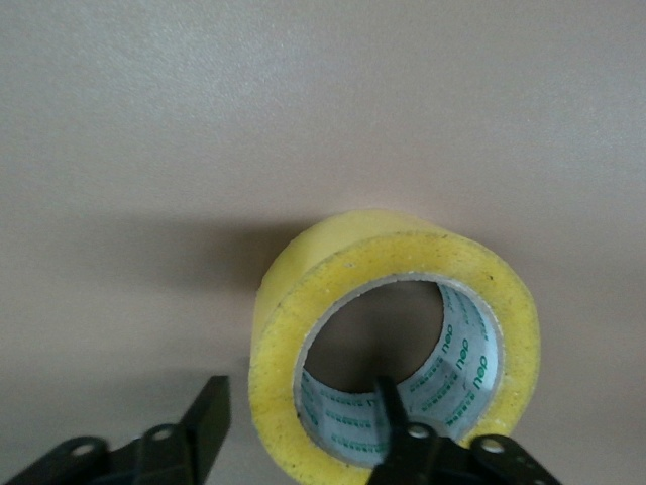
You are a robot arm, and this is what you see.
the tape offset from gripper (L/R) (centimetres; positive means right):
6.9
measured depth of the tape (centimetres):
15.6
